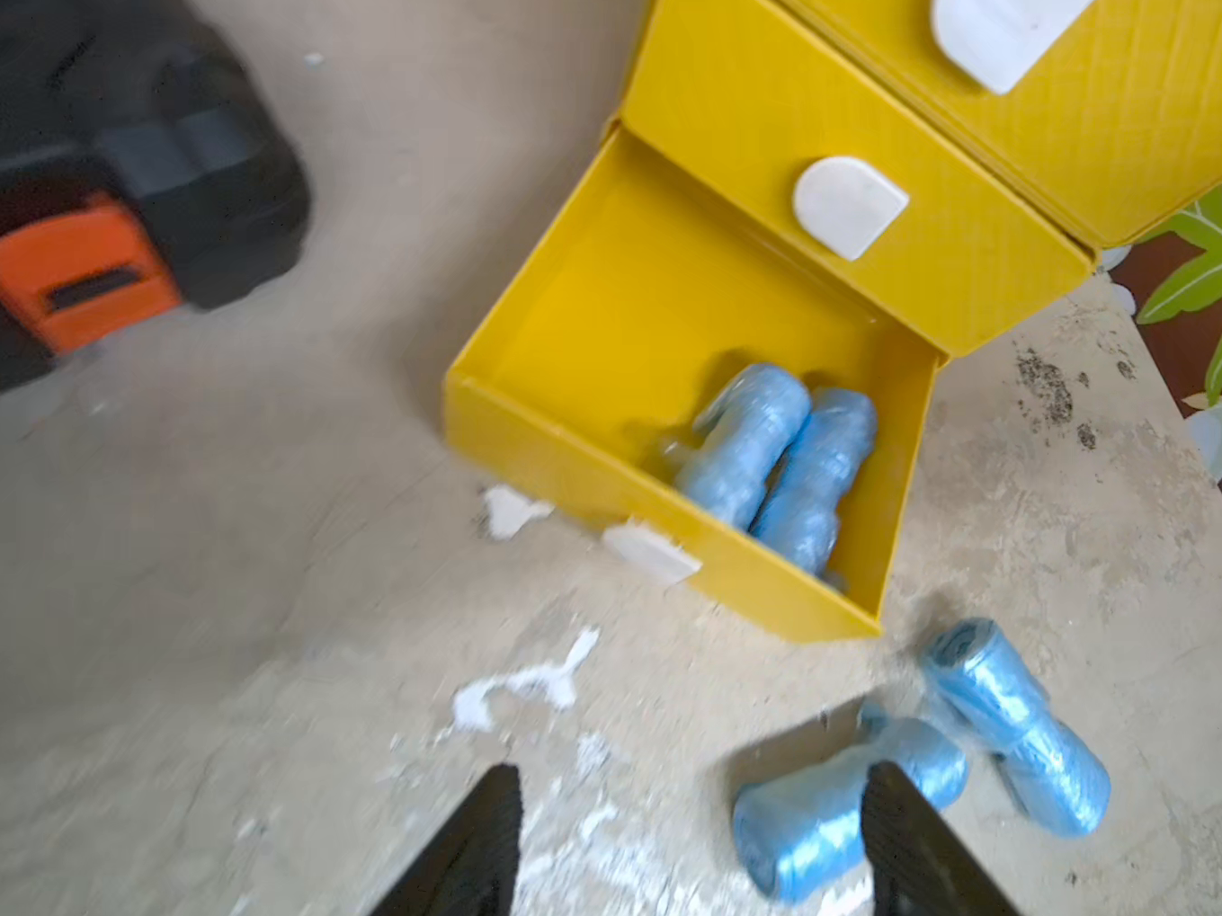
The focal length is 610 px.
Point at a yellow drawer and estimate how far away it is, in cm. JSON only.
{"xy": [745, 97], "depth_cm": 22.0}
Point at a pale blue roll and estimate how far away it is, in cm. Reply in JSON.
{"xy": [799, 813], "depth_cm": 23.1}
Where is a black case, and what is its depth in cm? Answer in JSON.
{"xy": [38, 78], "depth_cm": 16.7}
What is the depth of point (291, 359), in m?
0.243
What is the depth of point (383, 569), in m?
0.231
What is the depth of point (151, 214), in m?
0.182
